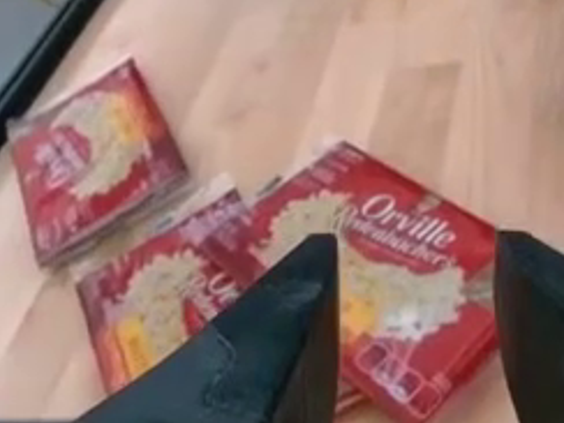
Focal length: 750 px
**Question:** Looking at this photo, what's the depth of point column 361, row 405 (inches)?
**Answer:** The camera is separated from point column 361, row 405 by 13 in.

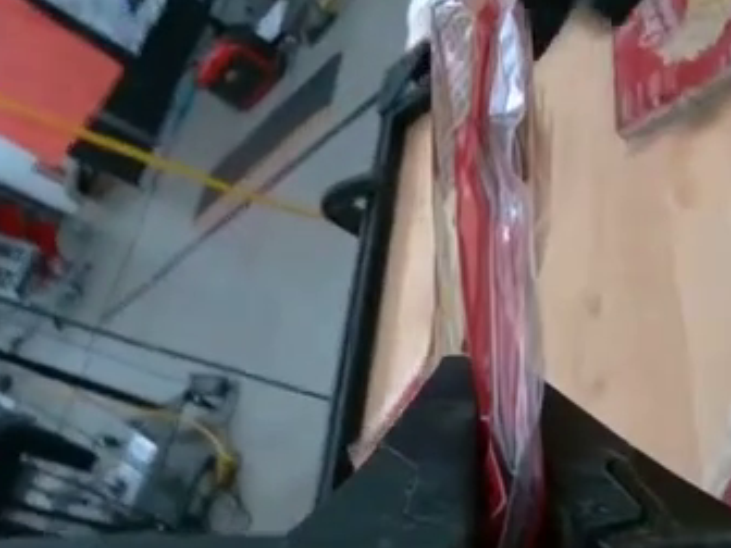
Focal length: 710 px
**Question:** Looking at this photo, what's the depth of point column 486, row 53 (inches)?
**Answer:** The camera is separated from point column 486, row 53 by 3 in.

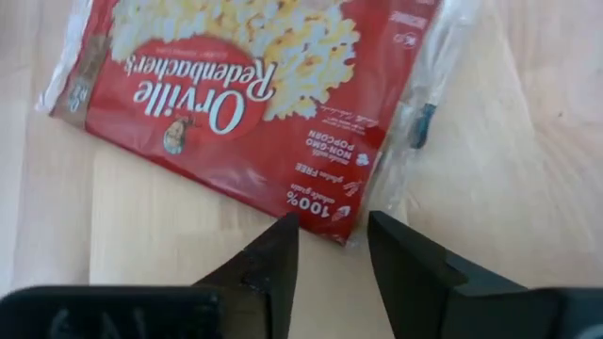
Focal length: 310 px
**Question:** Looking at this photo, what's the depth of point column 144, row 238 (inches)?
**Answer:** The camera is separated from point column 144, row 238 by 5 in.

